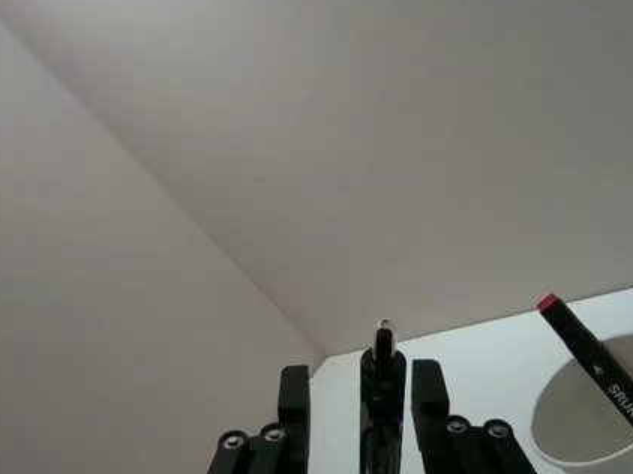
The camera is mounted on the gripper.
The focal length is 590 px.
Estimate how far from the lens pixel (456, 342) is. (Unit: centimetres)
about 76 centimetres
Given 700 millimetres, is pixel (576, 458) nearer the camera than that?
yes
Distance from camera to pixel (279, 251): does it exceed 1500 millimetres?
no
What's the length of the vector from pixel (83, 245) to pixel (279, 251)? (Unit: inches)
about 12 inches
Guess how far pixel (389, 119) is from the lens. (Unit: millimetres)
about 606 millimetres
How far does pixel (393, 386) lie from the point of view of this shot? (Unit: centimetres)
about 16 centimetres
